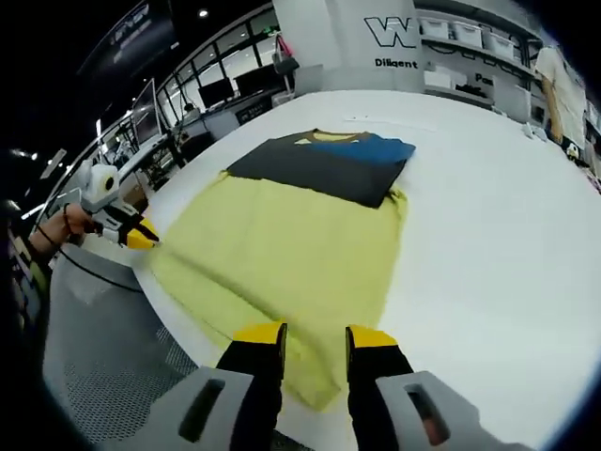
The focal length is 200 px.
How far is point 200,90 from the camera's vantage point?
1835mm

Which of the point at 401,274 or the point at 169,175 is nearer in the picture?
the point at 401,274

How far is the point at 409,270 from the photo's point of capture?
0.161 meters

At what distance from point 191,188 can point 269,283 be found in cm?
34.5

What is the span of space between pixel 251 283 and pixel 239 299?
0.020 m

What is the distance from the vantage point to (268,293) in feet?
0.568

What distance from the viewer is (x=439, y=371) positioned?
98mm

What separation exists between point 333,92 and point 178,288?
1.101 meters

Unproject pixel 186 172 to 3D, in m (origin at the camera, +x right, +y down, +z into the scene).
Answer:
(-0.374, -0.187, 0.481)

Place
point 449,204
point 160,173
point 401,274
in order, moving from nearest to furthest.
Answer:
point 401,274 → point 449,204 → point 160,173

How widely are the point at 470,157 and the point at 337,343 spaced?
0.382 meters

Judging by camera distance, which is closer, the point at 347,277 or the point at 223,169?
the point at 347,277

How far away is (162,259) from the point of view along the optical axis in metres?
0.242

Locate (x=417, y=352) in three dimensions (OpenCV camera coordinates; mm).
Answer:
(78, 87, 114)

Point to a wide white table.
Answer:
(497, 225)

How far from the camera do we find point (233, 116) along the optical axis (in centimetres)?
176.8

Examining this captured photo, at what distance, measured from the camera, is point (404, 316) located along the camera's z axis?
5.35 inches

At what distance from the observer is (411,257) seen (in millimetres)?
169
